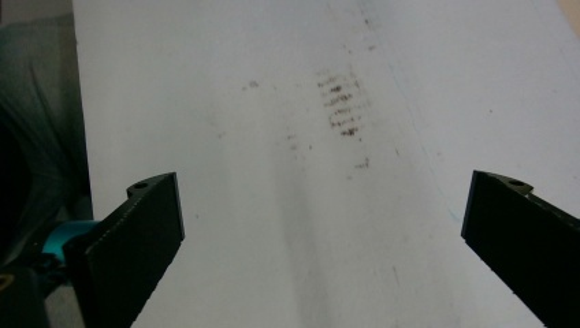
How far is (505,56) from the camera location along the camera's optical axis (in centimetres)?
30.4

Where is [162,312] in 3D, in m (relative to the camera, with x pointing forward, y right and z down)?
(0.238, -0.103, 0.120)

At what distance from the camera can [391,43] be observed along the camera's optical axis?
305 millimetres

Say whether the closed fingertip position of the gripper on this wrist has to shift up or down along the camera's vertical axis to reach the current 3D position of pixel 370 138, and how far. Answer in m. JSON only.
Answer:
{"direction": "up", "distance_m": 0.030}

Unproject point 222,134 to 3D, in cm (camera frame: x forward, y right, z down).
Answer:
(27.6, -6.3, -2.7)

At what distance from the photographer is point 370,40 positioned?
0.305m

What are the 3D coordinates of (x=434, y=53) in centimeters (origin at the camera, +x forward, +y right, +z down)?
(30.2, 14.8, -11.2)

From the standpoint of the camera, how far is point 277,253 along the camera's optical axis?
0.251 metres

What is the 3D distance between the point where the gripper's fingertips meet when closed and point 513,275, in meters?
0.065

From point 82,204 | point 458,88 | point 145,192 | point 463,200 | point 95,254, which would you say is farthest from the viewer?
point 82,204

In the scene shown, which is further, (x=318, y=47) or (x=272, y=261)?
(x=318, y=47)

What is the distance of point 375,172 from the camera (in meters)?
0.269

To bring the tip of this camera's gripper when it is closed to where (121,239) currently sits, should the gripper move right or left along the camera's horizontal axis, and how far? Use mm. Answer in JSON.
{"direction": "left", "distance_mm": 48}

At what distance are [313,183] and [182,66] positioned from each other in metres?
0.174

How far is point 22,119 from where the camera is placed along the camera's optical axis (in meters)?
0.369

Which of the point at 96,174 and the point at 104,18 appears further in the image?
the point at 104,18

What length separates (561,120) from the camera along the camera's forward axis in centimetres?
28.6

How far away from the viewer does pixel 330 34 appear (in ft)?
1.001

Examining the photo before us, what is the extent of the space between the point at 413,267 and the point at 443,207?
60mm

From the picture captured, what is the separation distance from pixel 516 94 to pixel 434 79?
0.270 ft

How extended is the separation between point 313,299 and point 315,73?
0.208 m

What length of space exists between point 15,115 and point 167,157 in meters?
0.252

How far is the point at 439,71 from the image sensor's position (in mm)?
297

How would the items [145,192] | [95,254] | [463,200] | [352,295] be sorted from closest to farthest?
[95,254]
[145,192]
[352,295]
[463,200]

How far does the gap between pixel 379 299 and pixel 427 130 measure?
0.521ft

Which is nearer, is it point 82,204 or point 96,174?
point 96,174

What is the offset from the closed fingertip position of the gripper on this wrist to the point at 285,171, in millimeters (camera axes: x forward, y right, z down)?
(156, -13, 1)
